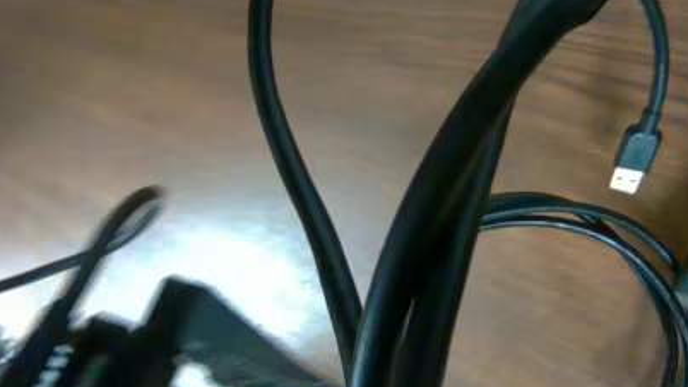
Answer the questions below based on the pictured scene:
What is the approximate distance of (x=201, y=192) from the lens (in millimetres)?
463

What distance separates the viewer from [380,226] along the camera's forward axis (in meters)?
0.36

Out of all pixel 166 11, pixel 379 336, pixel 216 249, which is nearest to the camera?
pixel 379 336

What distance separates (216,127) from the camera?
0.45 m

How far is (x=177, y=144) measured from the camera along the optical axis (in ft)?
1.57

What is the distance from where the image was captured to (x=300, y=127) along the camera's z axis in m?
0.41

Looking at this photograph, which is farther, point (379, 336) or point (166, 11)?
point (166, 11)

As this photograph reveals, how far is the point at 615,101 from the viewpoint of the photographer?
11.23 inches

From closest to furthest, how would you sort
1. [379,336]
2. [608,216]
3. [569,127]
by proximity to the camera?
[379,336], [608,216], [569,127]

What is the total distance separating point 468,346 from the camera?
330 mm

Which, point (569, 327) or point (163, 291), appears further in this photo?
point (569, 327)

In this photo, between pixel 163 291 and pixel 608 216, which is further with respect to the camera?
pixel 608 216

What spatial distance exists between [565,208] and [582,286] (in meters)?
0.05

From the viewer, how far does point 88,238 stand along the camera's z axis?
1.821 feet

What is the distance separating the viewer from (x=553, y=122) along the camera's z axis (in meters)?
0.30

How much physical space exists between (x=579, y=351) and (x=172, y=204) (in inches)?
13.54

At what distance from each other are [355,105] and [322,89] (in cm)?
3.0

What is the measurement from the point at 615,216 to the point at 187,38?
1.182ft

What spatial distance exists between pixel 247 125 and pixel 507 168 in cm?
20.8

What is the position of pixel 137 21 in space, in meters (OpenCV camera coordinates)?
(-0.181, -0.152, 0.509)

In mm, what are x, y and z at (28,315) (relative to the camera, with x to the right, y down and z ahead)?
(-343, 134, 617)

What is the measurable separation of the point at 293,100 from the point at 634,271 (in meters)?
0.25

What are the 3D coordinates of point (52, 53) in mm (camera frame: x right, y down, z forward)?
(-296, -141, 588)
